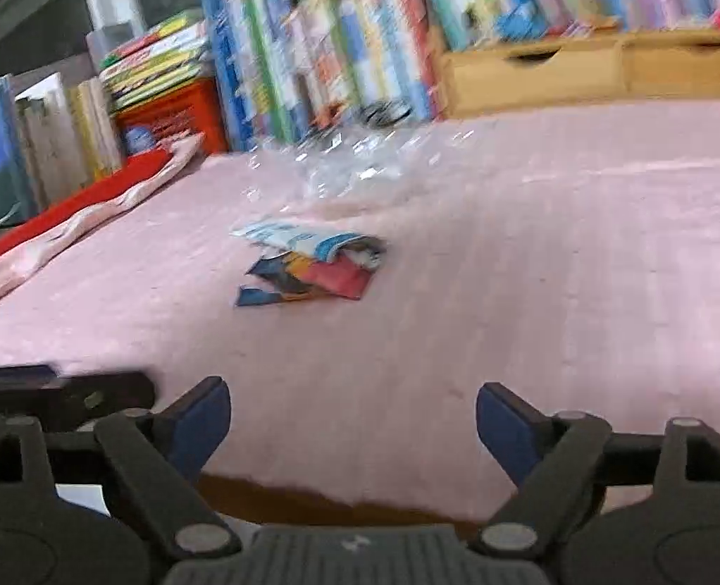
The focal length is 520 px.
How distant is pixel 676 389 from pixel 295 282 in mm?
222

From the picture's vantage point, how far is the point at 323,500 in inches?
7.36

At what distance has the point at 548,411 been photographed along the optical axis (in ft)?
0.631

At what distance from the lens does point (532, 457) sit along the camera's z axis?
0.099 metres

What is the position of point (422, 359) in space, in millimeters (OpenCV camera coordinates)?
(29, 31, 243)

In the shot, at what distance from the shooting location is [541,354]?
22.2cm

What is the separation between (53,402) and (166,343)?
0.154 metres

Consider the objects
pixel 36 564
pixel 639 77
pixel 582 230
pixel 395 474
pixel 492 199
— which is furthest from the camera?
pixel 639 77

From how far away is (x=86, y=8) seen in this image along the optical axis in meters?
0.965

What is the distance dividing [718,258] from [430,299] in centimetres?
16.7

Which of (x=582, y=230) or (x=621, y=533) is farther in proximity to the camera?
(x=582, y=230)

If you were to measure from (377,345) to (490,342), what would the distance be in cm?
5.7

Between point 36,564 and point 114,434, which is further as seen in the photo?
point 114,434

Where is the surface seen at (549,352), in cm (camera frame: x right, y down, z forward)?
(8.4, 2.7, 22.2)

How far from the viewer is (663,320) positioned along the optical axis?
21.5 cm

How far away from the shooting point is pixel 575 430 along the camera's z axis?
8.6 cm

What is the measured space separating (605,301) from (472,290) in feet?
0.242

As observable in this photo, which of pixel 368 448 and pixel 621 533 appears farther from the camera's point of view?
pixel 368 448

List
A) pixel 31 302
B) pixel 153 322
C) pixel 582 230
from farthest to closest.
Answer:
pixel 31 302, pixel 153 322, pixel 582 230

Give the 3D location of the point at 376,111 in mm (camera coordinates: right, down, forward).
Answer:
(25, -271, 755)

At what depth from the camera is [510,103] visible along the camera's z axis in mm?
655

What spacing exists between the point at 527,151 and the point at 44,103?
0.729m

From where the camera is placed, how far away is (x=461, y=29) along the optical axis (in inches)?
26.23
